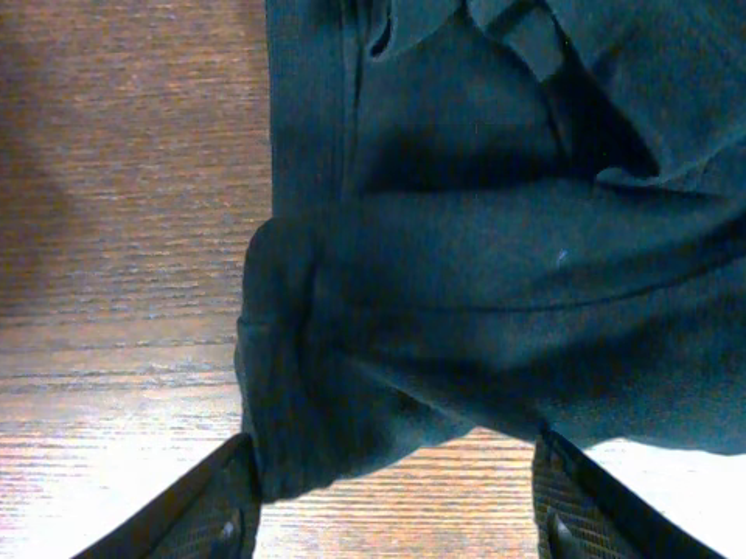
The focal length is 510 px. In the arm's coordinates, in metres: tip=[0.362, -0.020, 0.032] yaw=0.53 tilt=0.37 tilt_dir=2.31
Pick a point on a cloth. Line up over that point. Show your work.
Cloth: pixel (507, 288)
Spot straight below the gripper: (406, 401)
Gap right in the picture ≈ 0.025 m
Gap up in the picture ≈ 0.028 m
Picture right, in the arm's axes = (cos(yaw), sin(yaw)) = (cos(0.53), sin(0.53)) = (0.863, 0.506)
Picture up, in the arm's axes = (-sin(yaw), cos(yaw)) = (-0.506, 0.863)
Move = gap right × picture right + gap up × picture up = 0.025 × (0.863, 0.506) + 0.028 × (-0.506, 0.863) = (0.007, 0.037) m
Target = tip + move = (0.362, -0.020) + (0.007, 0.037) = (0.369, 0.017) m
Length of the move = √(0.007² + 0.037²) = 0.038 m
Lined up before moving (within 0.02 m)? 0.038 ≥ 0.02, so no
